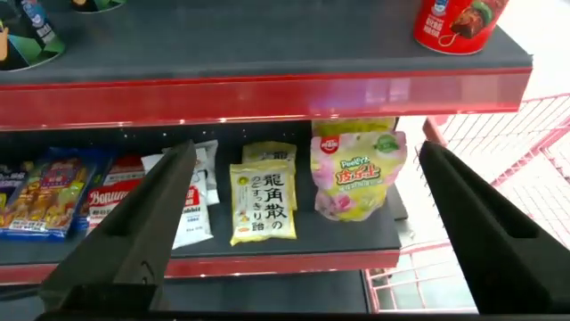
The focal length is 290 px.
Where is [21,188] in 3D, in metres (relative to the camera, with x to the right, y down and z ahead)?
(-0.583, 0.061, 0.652)

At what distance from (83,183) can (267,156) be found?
42.0 centimetres

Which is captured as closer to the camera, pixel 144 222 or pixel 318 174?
pixel 144 222

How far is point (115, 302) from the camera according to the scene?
0.200ft

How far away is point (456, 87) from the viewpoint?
10.28 inches

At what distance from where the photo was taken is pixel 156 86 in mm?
257

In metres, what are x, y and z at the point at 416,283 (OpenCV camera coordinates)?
(0.438, 0.407, 0.971)

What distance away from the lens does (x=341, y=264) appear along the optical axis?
0.592 m

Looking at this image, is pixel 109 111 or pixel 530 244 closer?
pixel 530 244

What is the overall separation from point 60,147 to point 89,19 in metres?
0.526

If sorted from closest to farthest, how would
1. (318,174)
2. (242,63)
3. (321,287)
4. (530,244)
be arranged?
(530,244) < (242,63) < (318,174) < (321,287)

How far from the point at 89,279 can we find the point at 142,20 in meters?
0.340

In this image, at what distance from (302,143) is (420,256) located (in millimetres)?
637

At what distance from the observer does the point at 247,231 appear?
1.926 feet

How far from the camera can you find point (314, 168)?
527 millimetres

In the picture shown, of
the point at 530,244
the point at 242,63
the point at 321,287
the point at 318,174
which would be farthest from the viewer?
the point at 321,287

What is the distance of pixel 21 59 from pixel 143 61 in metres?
0.104

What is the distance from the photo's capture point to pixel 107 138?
71.7 centimetres

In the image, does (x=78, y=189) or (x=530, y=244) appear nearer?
(x=530, y=244)

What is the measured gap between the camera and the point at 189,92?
25.9 cm

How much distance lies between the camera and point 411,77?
25.7cm

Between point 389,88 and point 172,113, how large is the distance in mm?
197

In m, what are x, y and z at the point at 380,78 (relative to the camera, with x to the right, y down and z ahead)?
(0.085, -0.072, 0.258)
